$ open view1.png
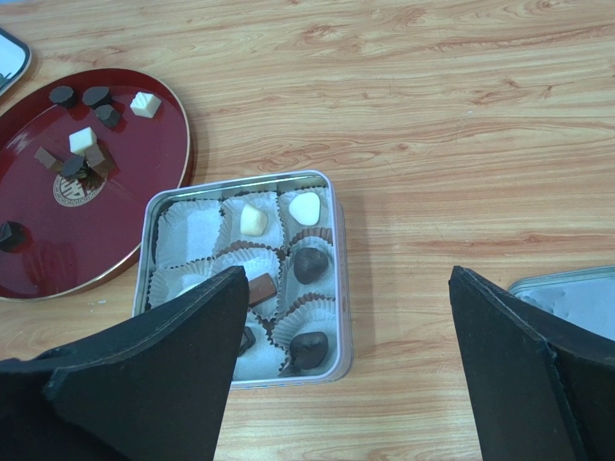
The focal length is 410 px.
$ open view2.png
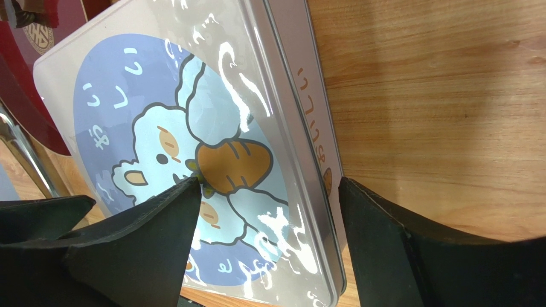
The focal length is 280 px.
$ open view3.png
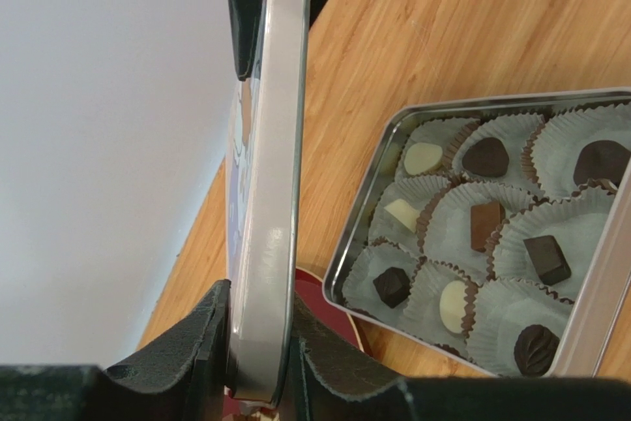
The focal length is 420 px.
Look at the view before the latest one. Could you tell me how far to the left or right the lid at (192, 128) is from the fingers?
3.7 cm left, more or less.

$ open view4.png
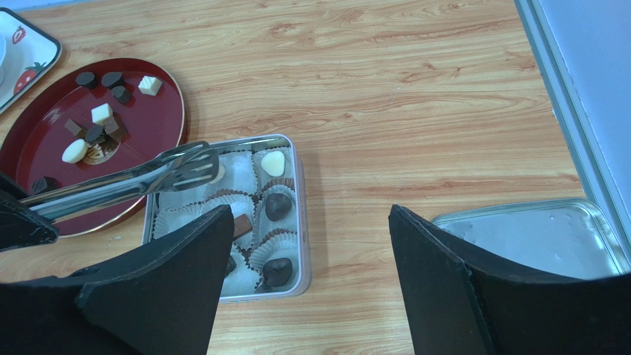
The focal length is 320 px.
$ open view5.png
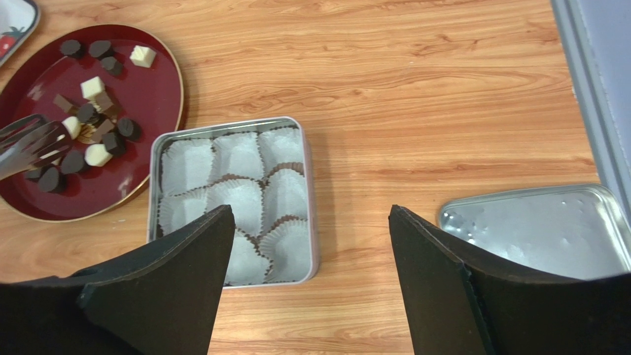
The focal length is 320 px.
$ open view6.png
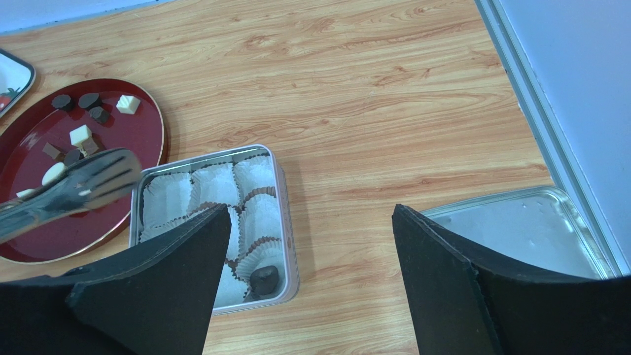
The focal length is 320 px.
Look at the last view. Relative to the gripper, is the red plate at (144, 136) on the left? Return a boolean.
True

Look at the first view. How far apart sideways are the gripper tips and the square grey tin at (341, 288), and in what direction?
0.6 cm left or so.

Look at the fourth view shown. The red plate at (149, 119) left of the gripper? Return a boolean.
True

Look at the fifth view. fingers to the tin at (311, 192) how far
Around 21.4 cm to the tin at (311, 192).

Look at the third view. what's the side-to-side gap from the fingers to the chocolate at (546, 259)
About 18.0 cm right.

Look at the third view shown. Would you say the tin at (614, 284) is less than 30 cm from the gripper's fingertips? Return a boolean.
True

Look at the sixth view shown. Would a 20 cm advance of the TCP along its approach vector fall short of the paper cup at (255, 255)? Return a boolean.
False

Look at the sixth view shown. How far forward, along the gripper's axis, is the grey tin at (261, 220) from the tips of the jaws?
The grey tin at (261, 220) is 12.0 cm ahead.

